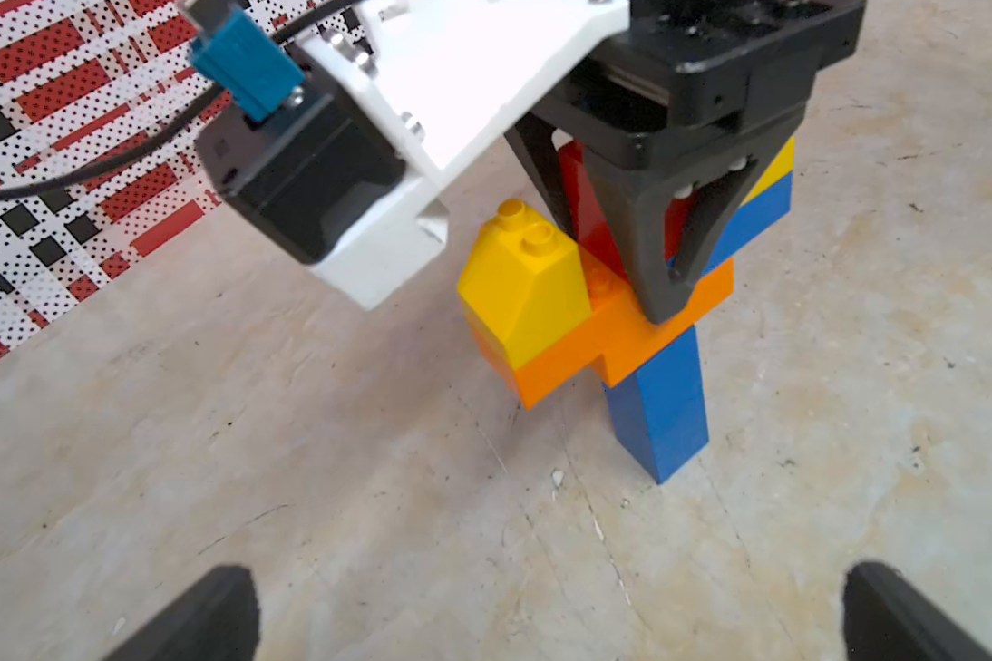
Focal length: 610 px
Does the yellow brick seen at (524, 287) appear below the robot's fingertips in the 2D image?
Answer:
no
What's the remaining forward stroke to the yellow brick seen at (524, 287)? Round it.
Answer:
around 0.09 m
